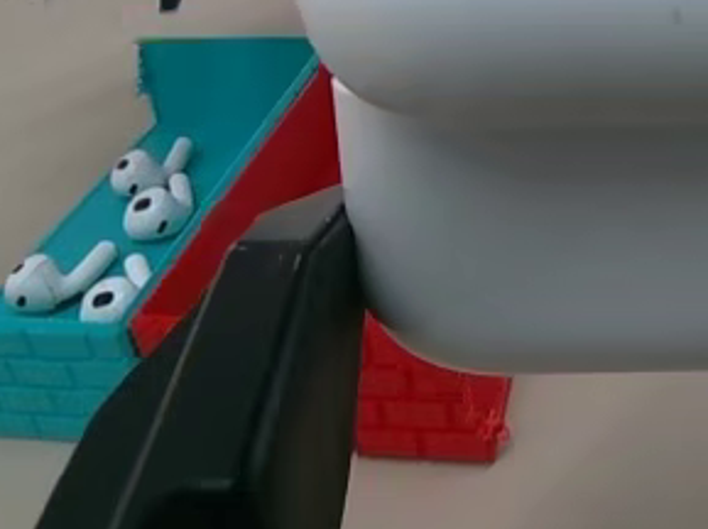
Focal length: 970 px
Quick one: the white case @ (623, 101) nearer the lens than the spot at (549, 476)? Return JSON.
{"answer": true}

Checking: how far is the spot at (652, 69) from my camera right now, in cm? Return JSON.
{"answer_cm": 6.7}

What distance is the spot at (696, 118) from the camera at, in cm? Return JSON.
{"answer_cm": 7.2}

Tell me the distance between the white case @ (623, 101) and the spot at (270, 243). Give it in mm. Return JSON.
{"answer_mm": 33}

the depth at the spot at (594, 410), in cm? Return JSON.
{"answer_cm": 20.4}

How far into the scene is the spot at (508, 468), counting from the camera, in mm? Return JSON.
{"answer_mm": 196}

